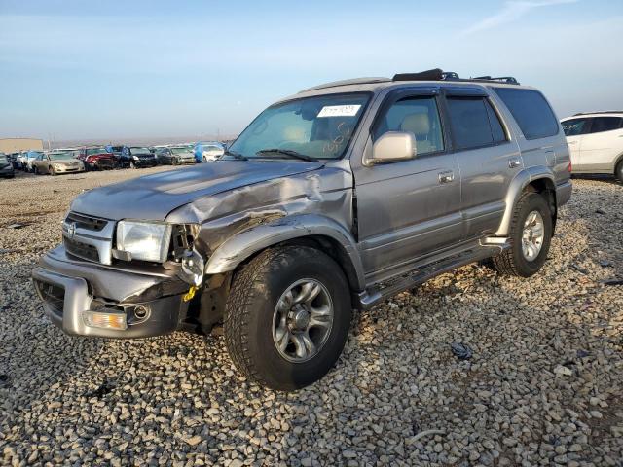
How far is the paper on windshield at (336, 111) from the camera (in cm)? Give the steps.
Endpoints: (319, 111), (359, 110)
Real size ~ 30.1 cm
Size in pixels = sqrt((359 - 319)**2 + (111 - 110)**2) = 40 px
Focal length ~ 470 px
Depth = focal length * real size / size in pixels = 470 * 30.1 / 40 = 353.7 cm
